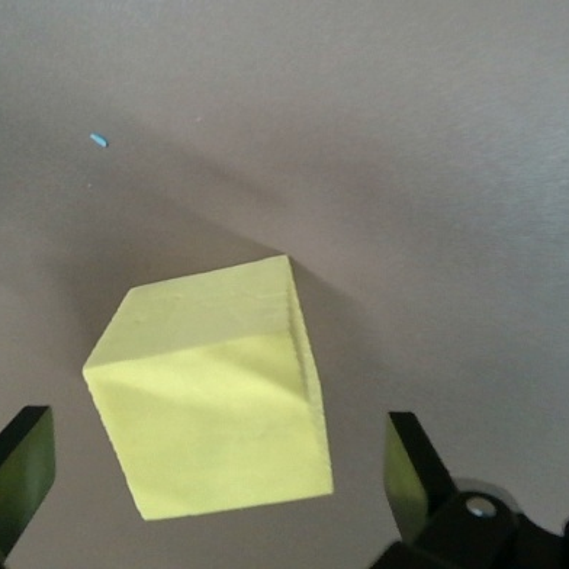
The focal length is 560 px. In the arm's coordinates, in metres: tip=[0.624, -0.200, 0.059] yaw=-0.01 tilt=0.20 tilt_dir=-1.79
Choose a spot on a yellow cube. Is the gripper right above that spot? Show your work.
Yellow cube: pixel (217, 404)
Spot straight below the gripper: (222, 425)
Error right in the picture ≈ -0.001 m
Error up in the picture ≈ 0.008 m
Picture right, in the arm's axes = (cos(yaw), sin(yaw)) = (cos(-0.01), sin(-0.01)) = (1.000, -0.010)
Picture up, in the arm's axes = (-sin(yaw), cos(yaw)) = (0.010, 1.000)
Move = error right × picture right + error up × picture up = -0.001 × (1.000, -0.010) + 0.008 × (0.010, 1.000) = (-0.001, 0.008) m
New position = tip + move = (0.624, -0.200) + (-0.001, 0.008) = (0.623, -0.192) m
Length of the move = √((-0.001)² + 0.008²) = 0.008 m
Lined up (within 0.02 m)? 0.008 < 0.02, so yes
